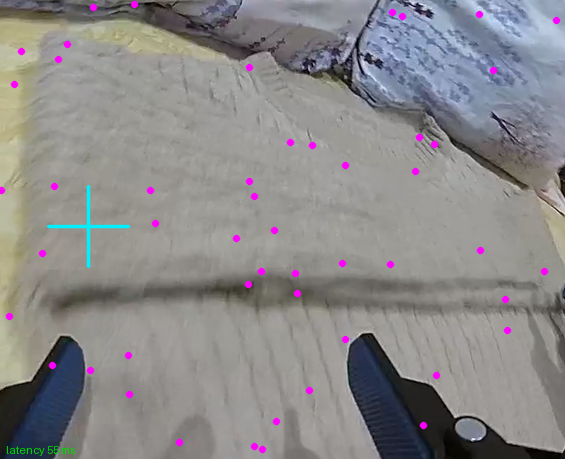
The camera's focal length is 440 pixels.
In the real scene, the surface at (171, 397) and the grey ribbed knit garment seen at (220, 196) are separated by 10.7 centimeters, point to point.
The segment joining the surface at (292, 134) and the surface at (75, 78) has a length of 14.5 centimeters.
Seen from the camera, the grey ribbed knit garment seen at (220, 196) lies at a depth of 22.0 centimeters.
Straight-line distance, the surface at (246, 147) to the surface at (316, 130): 7.6 centimeters.
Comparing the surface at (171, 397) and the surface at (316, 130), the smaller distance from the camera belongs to the surface at (171, 397).
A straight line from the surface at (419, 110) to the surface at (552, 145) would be 21.7 centimeters long.
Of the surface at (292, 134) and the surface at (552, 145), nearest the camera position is the surface at (292, 134).
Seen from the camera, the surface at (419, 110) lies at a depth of 40.0 centimeters.
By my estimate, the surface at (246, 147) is 25.4 centimeters from the camera.
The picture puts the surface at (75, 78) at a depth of 19.9 centimeters.
